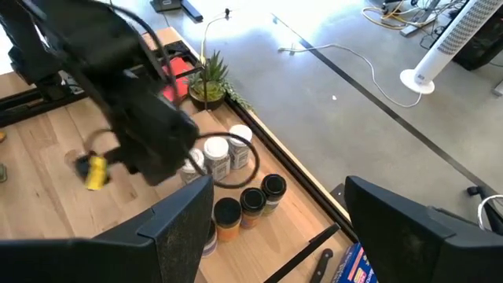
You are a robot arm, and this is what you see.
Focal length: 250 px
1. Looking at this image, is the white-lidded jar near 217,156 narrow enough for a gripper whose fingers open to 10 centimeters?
yes
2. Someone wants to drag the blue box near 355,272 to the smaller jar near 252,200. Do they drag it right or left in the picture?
left
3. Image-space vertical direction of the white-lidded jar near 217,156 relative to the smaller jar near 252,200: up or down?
up
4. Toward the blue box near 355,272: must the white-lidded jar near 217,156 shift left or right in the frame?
right
